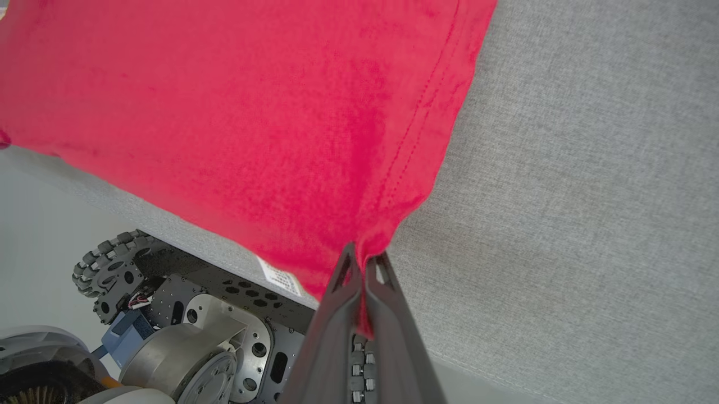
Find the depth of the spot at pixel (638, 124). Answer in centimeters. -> about 12.9cm
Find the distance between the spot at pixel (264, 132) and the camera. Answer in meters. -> about 0.160m
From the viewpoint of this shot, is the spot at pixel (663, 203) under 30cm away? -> yes
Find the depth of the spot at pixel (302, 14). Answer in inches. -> about 5.7in
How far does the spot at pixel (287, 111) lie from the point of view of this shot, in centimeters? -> about 15.5cm
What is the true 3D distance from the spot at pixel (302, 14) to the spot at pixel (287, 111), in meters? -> about 0.051m
